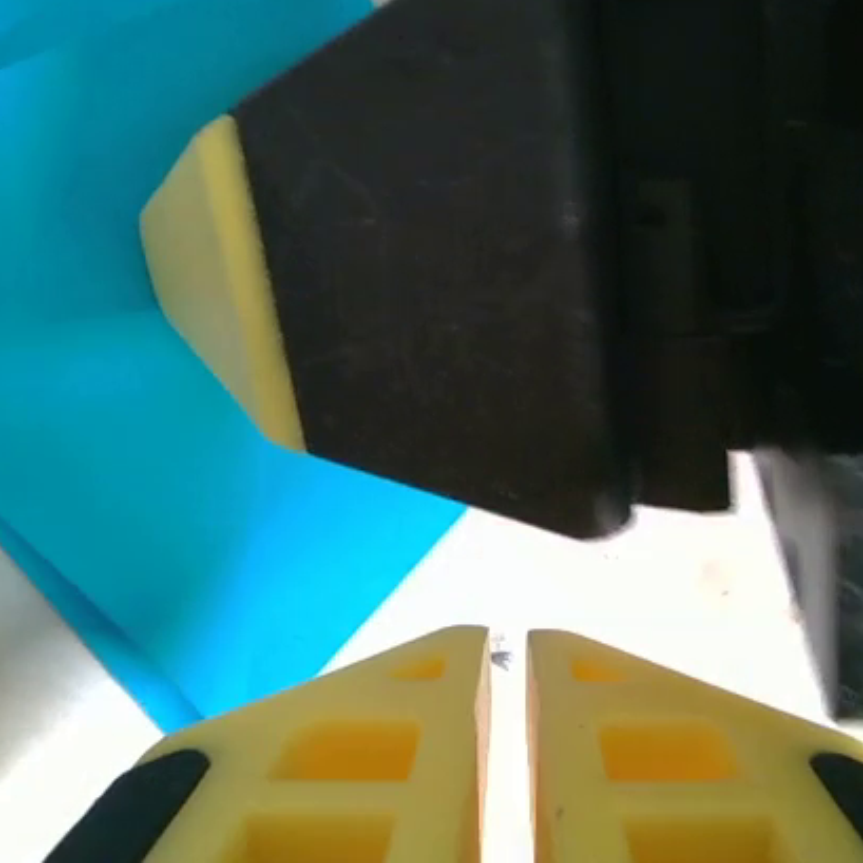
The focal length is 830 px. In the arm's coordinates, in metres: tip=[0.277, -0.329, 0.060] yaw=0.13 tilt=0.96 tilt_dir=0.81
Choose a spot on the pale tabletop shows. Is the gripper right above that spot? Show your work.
Pale tabletop shows: pixel (507, 663)
Going straight down, the gripper lands at: (282, 607)
Offset right in the image: about 0.049 m
Offset up in the image: about -0.018 m
Image right, in the arm's axes = (cos(yaw), sin(yaw)) = (cos(0.13), sin(0.13)) = (0.992, 0.130)
Image up, in the arm's axes = (-sin(yaw), cos(yaw)) = (-0.130, 0.992)
Move = offset right * image right + offset up * image up = 0.049 * (0.992, 0.130) + (-0.018) * (-0.130, 0.992) = (0.051, -0.011) m
Goal = tip + move = (0.277, -0.329) + (0.051, -0.011) = (0.328, -0.340) m
Length of the move = sqrt(0.051^2 + (-0.011)^2) = 0.052 m
Lined up (within 0.02 m)? 0.052 >= 0.02, so no
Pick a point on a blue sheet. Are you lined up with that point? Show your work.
Blue sheet: pixel (32, 125)
Going straight down, the gripper lands at: (282, 607)
Offset right in the image: about -0.037 m
Offset up in the image: about 0.063 m
Image right, in the arm's axes = (cos(yaw), sin(yaw)) = (cos(0.13), sin(0.13)) = (0.992, 0.130)
Image up, in the arm's axes = (-sin(yaw), cos(yaw)) = (-0.130, 0.992)
Move = offset right * image right + offset up * image up = -0.037 * (0.992, 0.130) + 0.063 * (-0.130, 0.992) = (-0.045, 0.058) m
Goal = tip + move = (0.277, -0.329) + (-0.045, 0.058) = (0.232, -0.271) m
Length of the move = sqrt((-0.045)^2 + 0.058^2) = 0.073 m
Lined up (within 0.02 m)? 0.073 >= 0.02, so no
